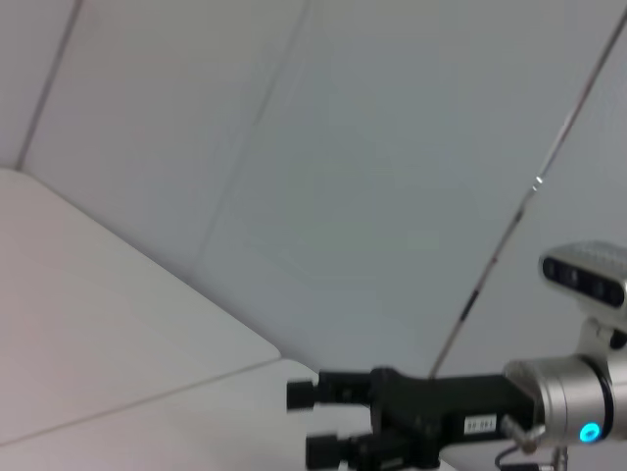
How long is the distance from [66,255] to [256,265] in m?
0.250

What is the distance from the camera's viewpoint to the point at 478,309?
73.0 cm

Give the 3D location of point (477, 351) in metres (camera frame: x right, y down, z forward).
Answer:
(0.208, 0.138, 0.730)

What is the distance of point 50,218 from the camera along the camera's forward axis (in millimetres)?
889

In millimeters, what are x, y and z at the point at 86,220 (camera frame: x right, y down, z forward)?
(-351, -29, 959)

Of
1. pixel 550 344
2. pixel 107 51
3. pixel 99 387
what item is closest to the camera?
pixel 99 387

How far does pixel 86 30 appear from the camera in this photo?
943 mm

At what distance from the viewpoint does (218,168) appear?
2.838ft

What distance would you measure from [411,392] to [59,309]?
40.3 centimetres

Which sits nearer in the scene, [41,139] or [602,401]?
[602,401]

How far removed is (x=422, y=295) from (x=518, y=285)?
114mm

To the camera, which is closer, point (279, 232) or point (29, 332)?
point (29, 332)

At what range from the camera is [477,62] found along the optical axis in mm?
730

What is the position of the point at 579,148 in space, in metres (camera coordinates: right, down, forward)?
(0.312, -0.103, 0.689)

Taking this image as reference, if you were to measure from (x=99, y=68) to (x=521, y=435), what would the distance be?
2.668ft

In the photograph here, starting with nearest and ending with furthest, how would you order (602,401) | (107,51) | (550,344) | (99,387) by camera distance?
(602,401) < (99,387) < (550,344) < (107,51)

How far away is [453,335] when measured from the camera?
29.20 inches

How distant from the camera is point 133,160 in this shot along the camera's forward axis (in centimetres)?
92.1

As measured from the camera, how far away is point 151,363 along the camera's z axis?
61.7cm

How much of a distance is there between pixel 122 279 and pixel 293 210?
0.804 ft

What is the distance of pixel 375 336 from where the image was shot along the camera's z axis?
778 millimetres

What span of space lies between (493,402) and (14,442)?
33.2 cm
